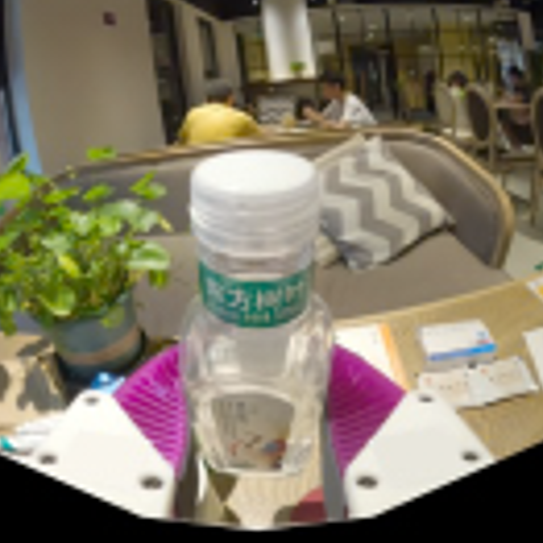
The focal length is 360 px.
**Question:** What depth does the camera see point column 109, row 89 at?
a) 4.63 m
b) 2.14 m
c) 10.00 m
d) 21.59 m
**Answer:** b

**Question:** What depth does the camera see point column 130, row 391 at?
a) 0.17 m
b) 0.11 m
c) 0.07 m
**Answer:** b

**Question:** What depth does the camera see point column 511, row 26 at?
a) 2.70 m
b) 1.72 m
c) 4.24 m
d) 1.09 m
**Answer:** c

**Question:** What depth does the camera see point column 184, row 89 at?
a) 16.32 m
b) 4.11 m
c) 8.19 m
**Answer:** b

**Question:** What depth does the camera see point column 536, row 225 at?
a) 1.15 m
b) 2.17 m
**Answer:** b

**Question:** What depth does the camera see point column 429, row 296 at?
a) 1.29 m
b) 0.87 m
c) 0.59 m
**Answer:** b

